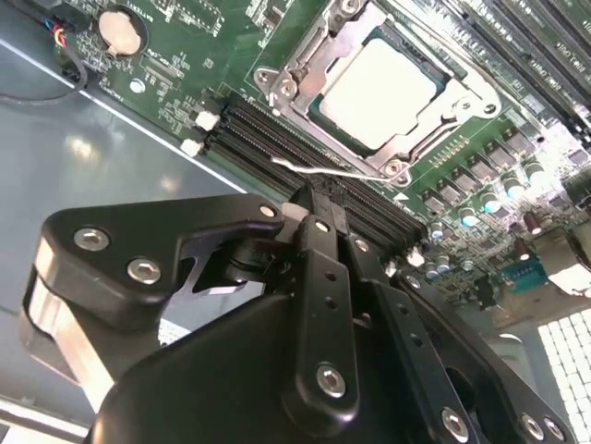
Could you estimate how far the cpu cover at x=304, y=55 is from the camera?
~16.3 cm

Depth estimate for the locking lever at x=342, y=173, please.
~20.8 cm

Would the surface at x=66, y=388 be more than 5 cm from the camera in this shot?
yes

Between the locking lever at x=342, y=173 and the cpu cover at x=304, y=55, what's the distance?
~6.9 cm

